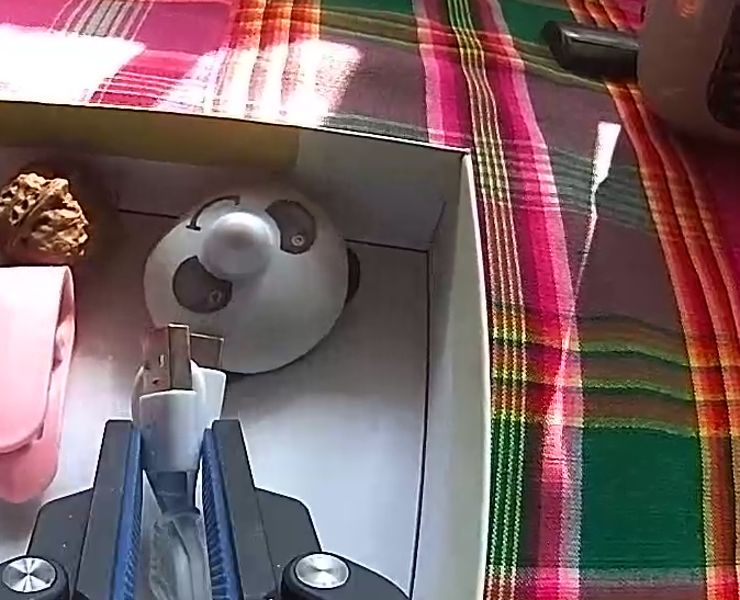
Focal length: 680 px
distance from camera to the pink clip at pixel column 13, row 382?
A: 0.065 m
B: 0.185 m
C: 0.313 m
D: 0.109 m
=> D: 0.109 m
Check which of the USB stick at pixel column 174, row 403 and the box at pixel column 452, row 239 is farther from the camera.
A: the USB stick
B: the box
=> B: the box
What's the camera's distance to pixel column 356, row 212?
A: 0.160 m
B: 0.040 m
C: 0.080 m
D: 0.020 m
=> A: 0.160 m
Which one is less deep in the scene, pixel column 298, row 568 or pixel column 225, row 364?
A: pixel column 298, row 568
B: pixel column 225, row 364
=> A: pixel column 298, row 568
What's the distance from my viewpoint to the panda fan at pixel column 250, row 272?
A: 0.080 m
B: 0.380 m
C: 0.134 m
D: 0.226 m
=> C: 0.134 m
what depth is pixel column 36, row 31 at
A: 0.208 m
B: 0.130 m
=> A: 0.208 m
